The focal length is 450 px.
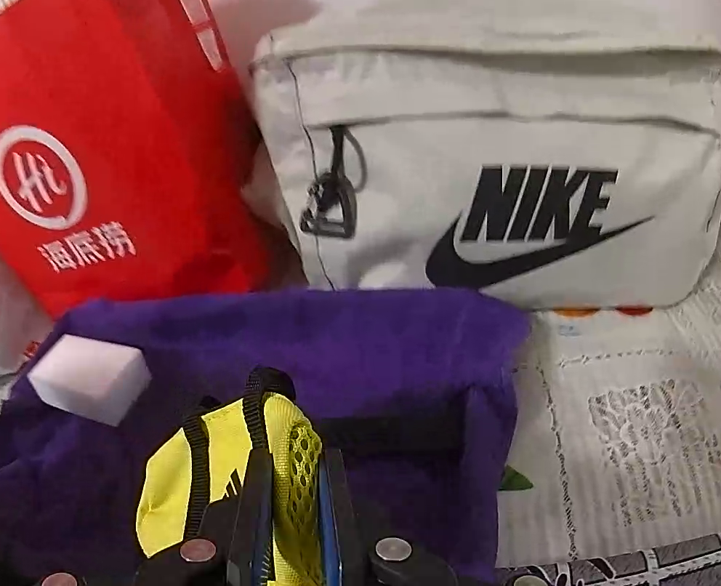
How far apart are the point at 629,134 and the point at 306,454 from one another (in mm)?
239

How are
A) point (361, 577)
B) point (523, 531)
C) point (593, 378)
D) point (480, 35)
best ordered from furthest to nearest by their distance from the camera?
point (593, 378), point (480, 35), point (523, 531), point (361, 577)

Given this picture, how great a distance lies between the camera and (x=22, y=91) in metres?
0.195

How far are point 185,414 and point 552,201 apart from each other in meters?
0.254

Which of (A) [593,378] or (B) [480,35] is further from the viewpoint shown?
(A) [593,378]

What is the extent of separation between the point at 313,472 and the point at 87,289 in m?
0.294

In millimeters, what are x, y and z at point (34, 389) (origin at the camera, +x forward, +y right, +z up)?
(264, -243, -67)

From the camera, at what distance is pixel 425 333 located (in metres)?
0.248

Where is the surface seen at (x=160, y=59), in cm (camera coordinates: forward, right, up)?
(21.3, -10.7, 13.8)

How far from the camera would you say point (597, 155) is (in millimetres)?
215

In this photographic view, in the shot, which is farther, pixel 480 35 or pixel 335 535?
pixel 480 35

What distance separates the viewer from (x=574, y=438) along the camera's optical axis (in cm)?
21.1

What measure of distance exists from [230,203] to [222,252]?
0.033 meters

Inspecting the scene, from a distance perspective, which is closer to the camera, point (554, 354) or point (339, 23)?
point (339, 23)

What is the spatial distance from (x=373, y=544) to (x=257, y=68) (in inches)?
10.22

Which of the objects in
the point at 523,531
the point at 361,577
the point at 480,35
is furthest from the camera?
the point at 480,35

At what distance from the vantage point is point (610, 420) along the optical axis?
213 millimetres

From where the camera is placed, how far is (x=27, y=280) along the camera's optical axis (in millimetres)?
315

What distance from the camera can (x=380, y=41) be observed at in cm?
21.6

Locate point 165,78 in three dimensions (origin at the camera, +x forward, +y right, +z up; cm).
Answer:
(21.8, -10.5, 12.7)

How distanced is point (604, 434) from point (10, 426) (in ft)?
1.288

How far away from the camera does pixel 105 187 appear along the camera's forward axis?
24.6 cm

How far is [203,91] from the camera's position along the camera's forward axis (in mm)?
254
